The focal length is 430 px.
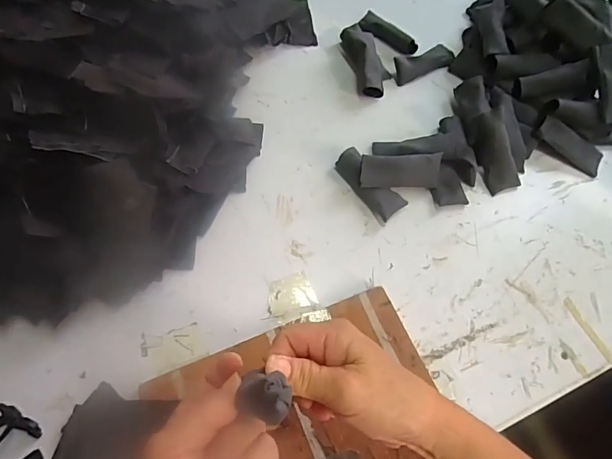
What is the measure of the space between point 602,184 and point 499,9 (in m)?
0.295

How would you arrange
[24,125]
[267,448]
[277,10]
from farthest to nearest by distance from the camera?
1. [277,10]
2. [24,125]
3. [267,448]

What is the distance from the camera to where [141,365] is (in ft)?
1.435

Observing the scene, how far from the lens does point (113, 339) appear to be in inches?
17.64

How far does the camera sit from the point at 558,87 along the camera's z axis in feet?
1.963

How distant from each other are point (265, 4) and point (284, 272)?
0.445 metres

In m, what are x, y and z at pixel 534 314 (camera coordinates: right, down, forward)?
(0.262, 0.098, 0.490)

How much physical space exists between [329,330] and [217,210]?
11.48 inches

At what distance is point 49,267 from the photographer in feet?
1.373

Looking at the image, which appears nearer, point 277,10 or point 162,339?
point 162,339

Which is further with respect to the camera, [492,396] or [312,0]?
[312,0]

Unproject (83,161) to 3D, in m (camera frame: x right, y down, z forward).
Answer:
(-0.215, -0.066, 0.414)

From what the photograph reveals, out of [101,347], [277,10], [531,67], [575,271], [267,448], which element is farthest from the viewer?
[277,10]

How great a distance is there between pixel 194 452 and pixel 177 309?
10.22 inches

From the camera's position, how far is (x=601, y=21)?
1.897 feet

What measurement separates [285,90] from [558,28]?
38.2cm

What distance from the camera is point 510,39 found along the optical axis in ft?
1.997

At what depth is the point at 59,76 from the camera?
407mm

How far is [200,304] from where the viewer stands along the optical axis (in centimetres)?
47.5

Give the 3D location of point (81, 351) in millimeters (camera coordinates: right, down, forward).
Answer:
(-233, 127, 444)

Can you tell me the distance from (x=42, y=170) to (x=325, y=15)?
1.697 feet

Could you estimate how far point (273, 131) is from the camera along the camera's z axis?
0.593m

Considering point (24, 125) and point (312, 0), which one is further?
point (312, 0)
